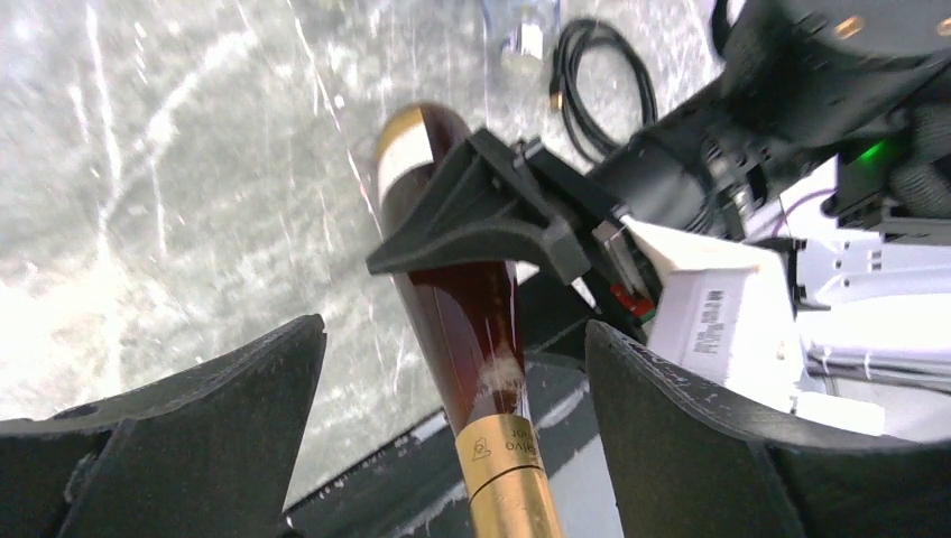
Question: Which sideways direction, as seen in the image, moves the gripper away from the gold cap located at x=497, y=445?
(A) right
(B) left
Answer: B

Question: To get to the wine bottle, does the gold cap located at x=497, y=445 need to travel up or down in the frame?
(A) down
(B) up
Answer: B

